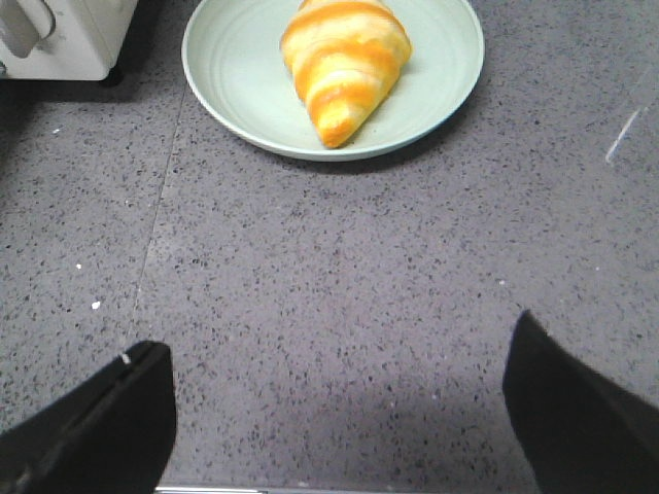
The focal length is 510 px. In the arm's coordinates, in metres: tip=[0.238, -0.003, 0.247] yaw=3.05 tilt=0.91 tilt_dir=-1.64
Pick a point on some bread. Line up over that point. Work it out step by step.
Bread: pixel (346, 50)
Going straight down, the gripper lands at: (351, 462)
Offset right in the image ≈ 0.007 m
Offset up in the image ≈ 0.220 m
Image right, in the arm's axes = (cos(yaw), sin(yaw)) = (cos(3.05), sin(3.05)) = (-0.996, 0.091)
Image up, in the arm's axes = (-sin(yaw), cos(yaw)) = (-0.091, -0.996)
Move = offset right × image right + offset up × image up = 0.007 × (-0.996, 0.091) + 0.220 × (-0.091, -0.996) = (-0.027, -0.218) m
New position = tip + move = (0.238, -0.003) + (-0.027, -0.218) = (0.211, -0.221) m
Length of the move = √((-0.027)² + (-0.218)²) = 0.220 m
Lined up before the move (within 0.02 m)? 0.220 ≥ 0.02, so no
